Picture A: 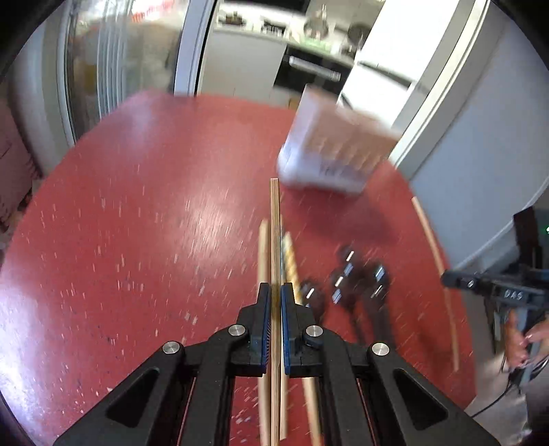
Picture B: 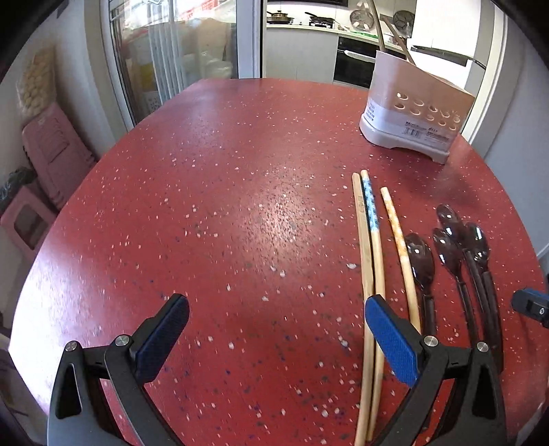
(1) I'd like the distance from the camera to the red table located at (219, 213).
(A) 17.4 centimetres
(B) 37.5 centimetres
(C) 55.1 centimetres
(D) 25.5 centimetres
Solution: A
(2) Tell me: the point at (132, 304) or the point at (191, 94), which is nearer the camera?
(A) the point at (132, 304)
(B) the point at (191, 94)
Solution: A
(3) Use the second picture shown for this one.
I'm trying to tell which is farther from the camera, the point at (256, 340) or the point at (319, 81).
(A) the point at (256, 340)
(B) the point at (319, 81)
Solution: B
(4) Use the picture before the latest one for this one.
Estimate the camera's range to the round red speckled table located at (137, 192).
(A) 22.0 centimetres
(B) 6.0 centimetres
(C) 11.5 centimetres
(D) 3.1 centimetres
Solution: A
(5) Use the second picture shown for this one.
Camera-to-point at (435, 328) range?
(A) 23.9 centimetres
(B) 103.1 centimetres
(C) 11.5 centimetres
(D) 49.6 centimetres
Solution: C
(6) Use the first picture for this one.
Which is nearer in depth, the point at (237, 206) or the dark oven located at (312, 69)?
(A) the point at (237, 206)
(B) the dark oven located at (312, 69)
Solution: A
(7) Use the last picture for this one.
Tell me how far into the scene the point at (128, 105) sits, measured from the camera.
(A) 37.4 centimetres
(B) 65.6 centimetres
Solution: B
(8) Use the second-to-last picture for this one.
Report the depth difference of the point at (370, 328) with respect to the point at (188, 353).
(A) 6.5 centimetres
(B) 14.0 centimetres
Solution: B
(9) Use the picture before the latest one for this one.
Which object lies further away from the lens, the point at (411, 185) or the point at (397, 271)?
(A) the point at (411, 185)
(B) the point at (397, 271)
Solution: A
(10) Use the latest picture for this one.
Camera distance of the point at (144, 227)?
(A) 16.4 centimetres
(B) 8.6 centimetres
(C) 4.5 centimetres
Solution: A
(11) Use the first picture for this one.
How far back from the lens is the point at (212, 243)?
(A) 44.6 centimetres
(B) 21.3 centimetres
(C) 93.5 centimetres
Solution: B
